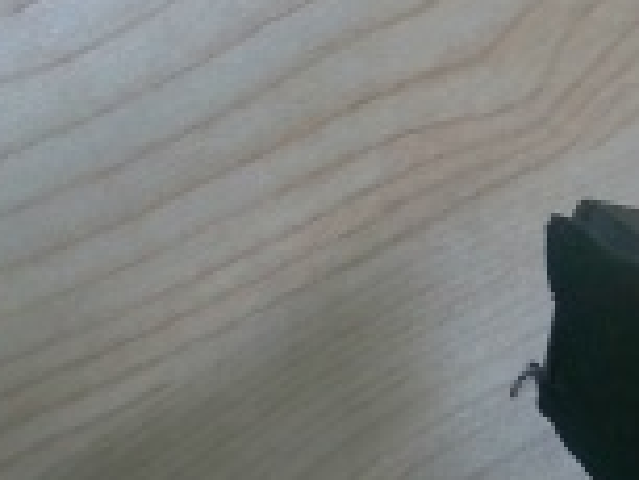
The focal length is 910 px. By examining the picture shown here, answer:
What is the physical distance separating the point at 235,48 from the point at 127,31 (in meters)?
0.016

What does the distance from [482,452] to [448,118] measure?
1.86 inches

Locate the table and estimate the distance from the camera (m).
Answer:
(215, 35), 0.131 m

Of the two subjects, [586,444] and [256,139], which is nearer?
[586,444]

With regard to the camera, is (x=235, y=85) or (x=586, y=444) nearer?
(x=586, y=444)

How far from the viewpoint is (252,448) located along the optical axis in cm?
12.3

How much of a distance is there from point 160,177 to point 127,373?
2.8 cm

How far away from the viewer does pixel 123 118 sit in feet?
0.414

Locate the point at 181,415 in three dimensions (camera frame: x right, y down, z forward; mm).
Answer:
(-19, 24, 122)

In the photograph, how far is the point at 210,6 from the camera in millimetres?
131

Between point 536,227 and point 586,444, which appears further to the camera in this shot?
point 536,227

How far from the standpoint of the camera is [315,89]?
13.2cm

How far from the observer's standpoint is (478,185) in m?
0.135

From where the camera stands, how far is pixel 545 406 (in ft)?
0.359

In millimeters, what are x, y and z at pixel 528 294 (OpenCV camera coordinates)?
(28, 8, 134)

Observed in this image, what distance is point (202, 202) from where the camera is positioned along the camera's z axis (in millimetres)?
127

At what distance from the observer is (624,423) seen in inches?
3.74

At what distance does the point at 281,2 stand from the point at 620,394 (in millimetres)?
72
